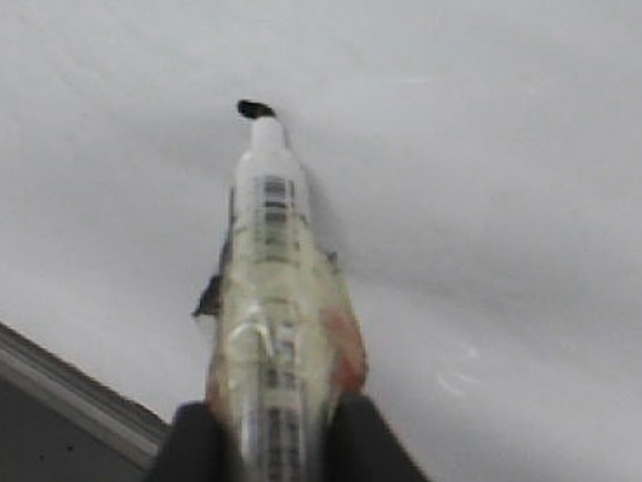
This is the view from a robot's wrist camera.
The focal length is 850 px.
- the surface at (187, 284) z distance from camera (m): 0.205
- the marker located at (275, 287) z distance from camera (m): 0.126
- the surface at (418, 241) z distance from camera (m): 0.169
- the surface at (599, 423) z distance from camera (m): 0.172
